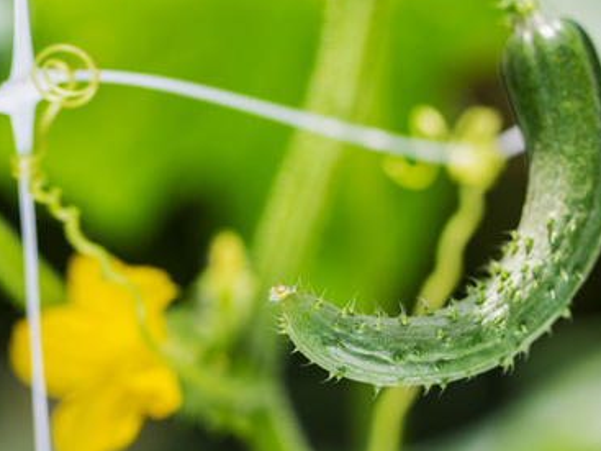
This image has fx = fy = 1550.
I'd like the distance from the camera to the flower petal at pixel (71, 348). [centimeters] about 36.7 cm
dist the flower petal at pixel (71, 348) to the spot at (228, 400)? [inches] about 1.9 in
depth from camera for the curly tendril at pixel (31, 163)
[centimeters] about 34.2 cm
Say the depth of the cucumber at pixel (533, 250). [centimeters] about 30.8 cm
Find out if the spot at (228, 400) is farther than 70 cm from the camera nope
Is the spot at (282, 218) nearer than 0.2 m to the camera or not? nope
